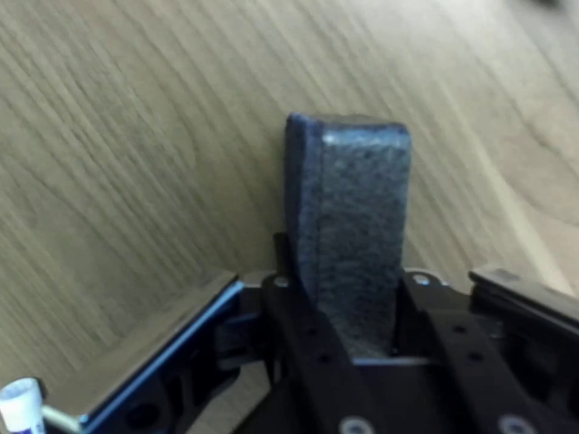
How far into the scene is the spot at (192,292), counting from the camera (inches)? 4.7 in
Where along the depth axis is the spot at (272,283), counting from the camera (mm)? 127 mm
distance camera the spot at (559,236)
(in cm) 17.8 cm
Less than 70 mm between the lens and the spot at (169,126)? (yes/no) No
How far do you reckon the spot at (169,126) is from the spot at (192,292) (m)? 0.090 m
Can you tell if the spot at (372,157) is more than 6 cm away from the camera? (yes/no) Yes
